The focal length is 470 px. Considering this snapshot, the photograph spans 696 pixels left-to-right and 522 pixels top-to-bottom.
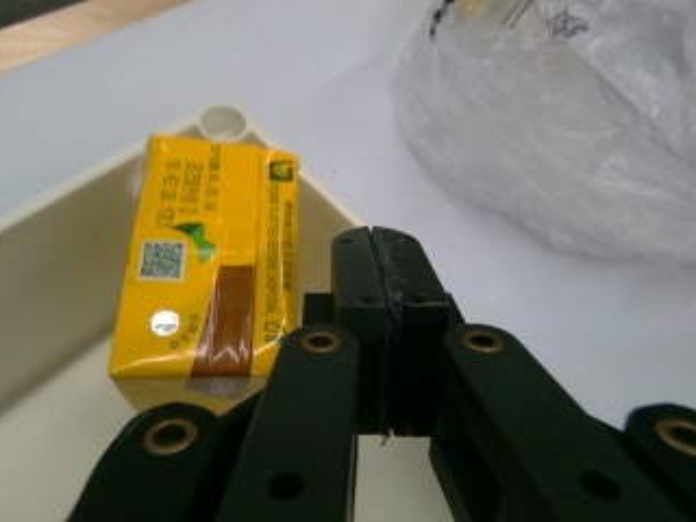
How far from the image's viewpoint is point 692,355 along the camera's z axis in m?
0.27

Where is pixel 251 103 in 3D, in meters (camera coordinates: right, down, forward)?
(-0.058, -0.093, 0.277)

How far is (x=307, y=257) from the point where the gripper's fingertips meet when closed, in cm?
7.4

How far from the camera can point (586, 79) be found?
21.6cm

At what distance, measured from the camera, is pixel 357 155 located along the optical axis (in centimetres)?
27.7

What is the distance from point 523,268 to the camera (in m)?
0.27

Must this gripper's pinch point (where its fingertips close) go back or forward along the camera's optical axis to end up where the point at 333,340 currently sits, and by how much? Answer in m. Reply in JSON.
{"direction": "back", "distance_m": 0.037}

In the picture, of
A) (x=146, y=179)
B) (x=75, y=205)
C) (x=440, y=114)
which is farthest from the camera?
(x=440, y=114)

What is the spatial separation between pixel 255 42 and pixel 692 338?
31.5 cm

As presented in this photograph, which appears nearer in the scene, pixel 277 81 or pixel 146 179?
pixel 146 179

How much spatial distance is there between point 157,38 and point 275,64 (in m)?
0.07

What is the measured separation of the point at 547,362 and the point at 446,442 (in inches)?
7.43

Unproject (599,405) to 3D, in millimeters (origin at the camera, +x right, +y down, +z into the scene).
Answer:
(125, 72, 241)

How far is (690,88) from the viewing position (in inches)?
14.64

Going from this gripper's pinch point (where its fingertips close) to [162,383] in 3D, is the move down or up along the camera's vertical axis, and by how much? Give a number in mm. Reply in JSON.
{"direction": "down", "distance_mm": 24}

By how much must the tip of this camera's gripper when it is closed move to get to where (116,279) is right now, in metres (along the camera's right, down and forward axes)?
(-0.095, 0.005, 0.068)

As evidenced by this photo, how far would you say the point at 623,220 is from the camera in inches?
9.65

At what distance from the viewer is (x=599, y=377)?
24.9 cm

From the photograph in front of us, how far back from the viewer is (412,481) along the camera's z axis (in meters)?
0.20

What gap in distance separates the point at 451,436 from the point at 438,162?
219 millimetres

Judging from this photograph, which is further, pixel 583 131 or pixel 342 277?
pixel 583 131

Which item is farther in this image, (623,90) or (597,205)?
(623,90)

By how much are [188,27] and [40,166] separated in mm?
131

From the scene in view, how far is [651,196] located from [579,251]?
0.05 m

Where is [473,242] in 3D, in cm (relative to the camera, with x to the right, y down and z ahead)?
(6.9, -1.0, 26.8)

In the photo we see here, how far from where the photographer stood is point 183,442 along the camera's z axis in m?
0.06

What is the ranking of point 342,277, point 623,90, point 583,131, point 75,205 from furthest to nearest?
point 623,90 > point 583,131 > point 75,205 > point 342,277
